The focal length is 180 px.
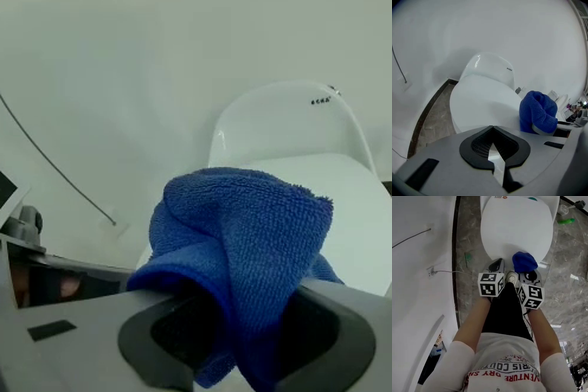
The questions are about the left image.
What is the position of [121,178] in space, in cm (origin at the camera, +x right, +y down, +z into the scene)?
(-29.8, -6.8, 72.7)

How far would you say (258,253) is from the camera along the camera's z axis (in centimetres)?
8.2

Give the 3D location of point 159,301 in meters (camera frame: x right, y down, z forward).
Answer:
(-0.018, 0.045, 0.074)

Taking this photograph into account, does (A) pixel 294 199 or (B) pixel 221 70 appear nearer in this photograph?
(A) pixel 294 199

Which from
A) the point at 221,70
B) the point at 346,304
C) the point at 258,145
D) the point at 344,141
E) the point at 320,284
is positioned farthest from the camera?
the point at 221,70

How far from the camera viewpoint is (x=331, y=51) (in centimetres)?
40.3

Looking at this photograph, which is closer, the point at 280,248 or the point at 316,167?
the point at 280,248

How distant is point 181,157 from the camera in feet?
3.19

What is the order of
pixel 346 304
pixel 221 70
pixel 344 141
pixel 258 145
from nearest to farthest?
pixel 346 304, pixel 344 141, pixel 258 145, pixel 221 70

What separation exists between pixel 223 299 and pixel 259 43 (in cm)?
79.7

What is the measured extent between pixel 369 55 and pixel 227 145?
2.057 ft

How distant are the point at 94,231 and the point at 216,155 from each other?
49.9 cm

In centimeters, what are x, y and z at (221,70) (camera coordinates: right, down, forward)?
(7.7, -52.8, 65.8)

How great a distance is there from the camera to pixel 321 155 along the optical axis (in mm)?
334

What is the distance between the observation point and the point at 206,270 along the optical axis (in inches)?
3.21

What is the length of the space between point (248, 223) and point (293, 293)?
0.04 meters

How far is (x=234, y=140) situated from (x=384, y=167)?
0.73 meters

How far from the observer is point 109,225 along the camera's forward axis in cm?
67.3

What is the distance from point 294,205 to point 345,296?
50 mm

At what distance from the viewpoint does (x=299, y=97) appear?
0.36 metres

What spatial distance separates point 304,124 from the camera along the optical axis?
1.222ft

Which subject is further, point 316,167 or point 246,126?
point 246,126

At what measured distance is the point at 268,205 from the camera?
0.282 ft
